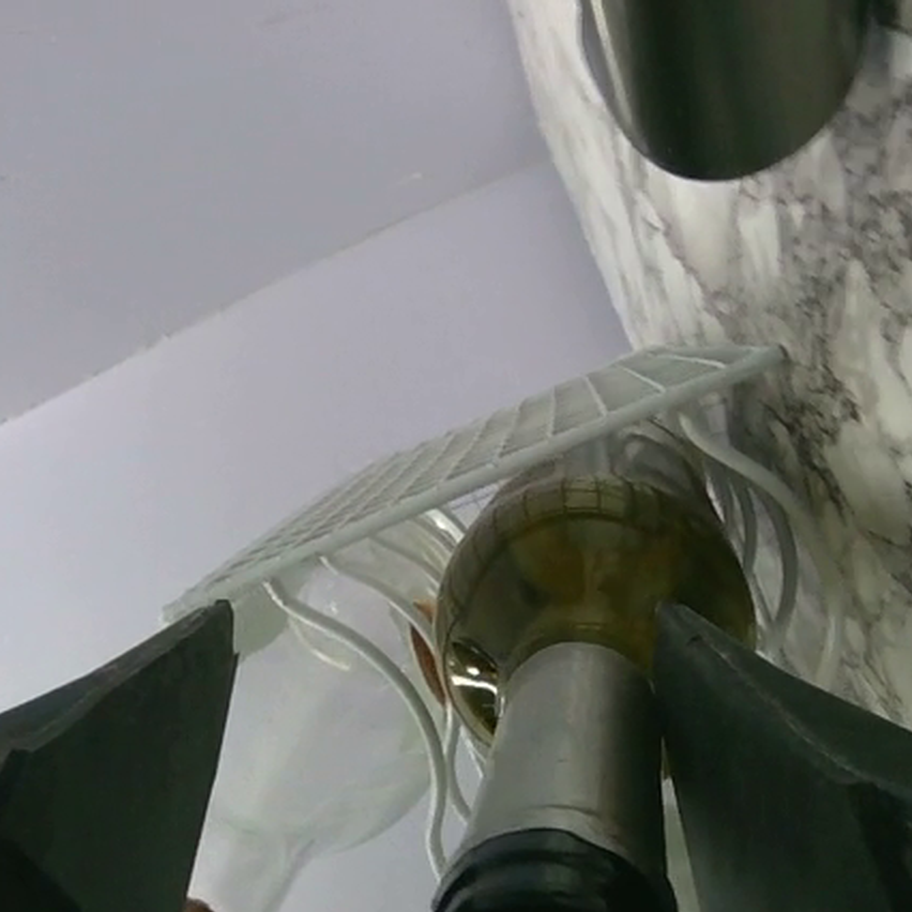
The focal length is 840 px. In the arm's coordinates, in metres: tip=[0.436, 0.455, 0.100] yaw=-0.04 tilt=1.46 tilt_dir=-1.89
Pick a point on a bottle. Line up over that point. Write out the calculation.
Bottle: at (557, 910)
Where the gripper would land: (897, 477)
Offset right in the picture: about -0.009 m
Offset up in the picture: about 0.065 m (as if seen from straight overhead; perspective puts the point's pixel below the landing spot)
Picture right, in the arm's axes = (cos(yaw), sin(yaw)) = (cos(-0.04), sin(-0.04)) = (0.999, -0.040)
Picture up, in the arm's axes = (-sin(yaw), cos(yaw)) = (0.040, 0.999)
Move = offset right * picture right + offset up * picture up = -0.009 * (0.999, -0.040) + 0.065 * (0.040, 0.999) = (-0.006, 0.065) m
New position = tip + move = (0.436, 0.455) + (-0.006, 0.065) = (0.430, 0.520) m
Length of the move = sqrt((-0.006)^2 + 0.065^2) = 0.065 m
Lined up already (within 0.02 m)? 0.065 >= 0.02, so no
